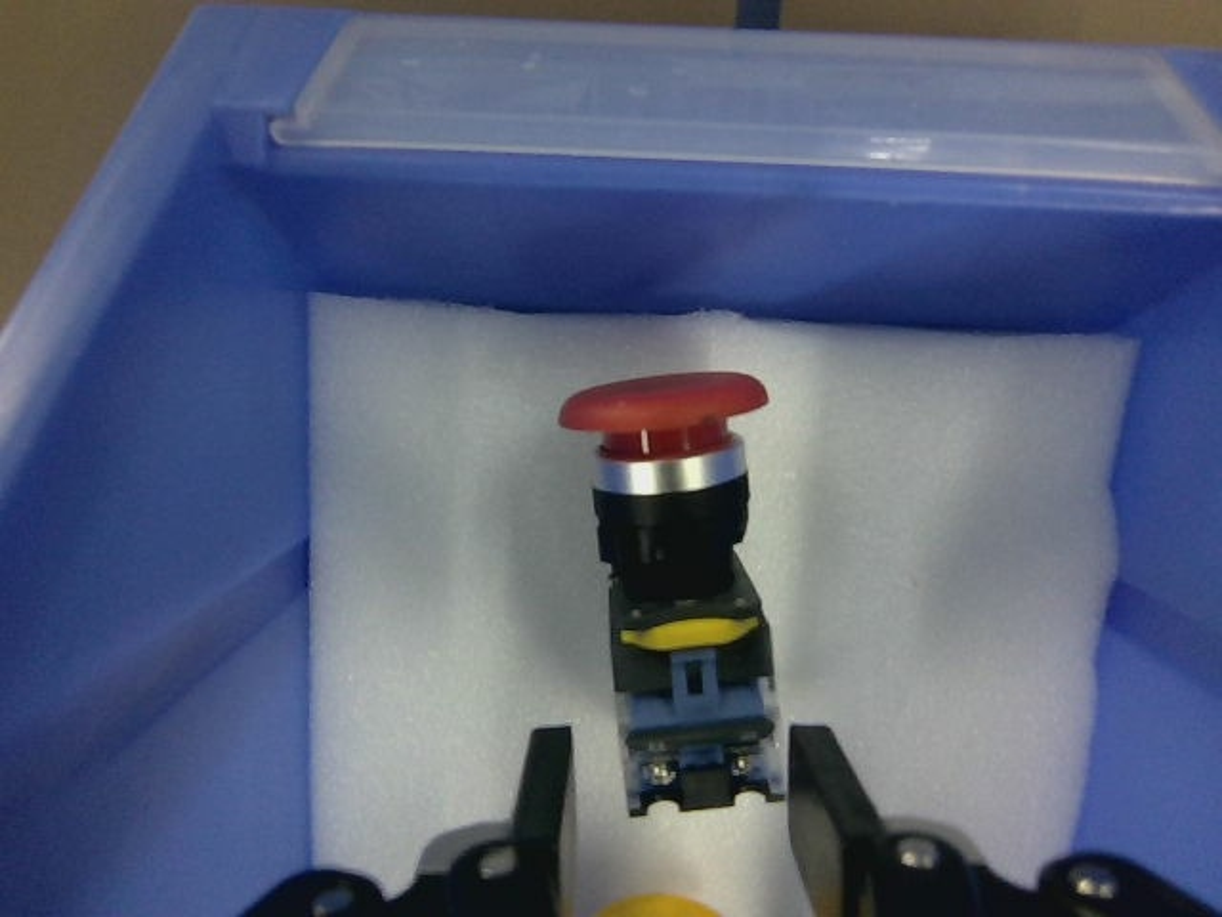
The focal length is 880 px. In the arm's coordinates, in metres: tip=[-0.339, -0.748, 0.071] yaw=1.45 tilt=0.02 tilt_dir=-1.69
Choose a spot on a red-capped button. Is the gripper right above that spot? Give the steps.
Red-capped button: pixel (669, 537)
Where the gripper would land: (681, 777)
Error right in the image ≈ -0.001 m
Error up in the image ≈ 0.045 m
Image right, in the arm's axes = (cos(yaw), sin(yaw)) = (cos(1.45), sin(1.45)) = (0.121, 0.993)
Image up, in the arm's axes = (-sin(yaw), cos(yaw)) = (-0.993, 0.121)
Move = error right × image right + error up × image up = -0.001 × (0.121, 0.993) + 0.045 × (-0.993, 0.121) = (-0.045, 0.004) m
Target = tip + move = (-0.339, -0.748) + (-0.045, 0.004) = (-0.384, -0.744) m
Distance to move = √((-0.045)² + 0.004²) = 0.045 m
Lined up (within 0.02 m)? 0.045 ≥ 0.02, so no
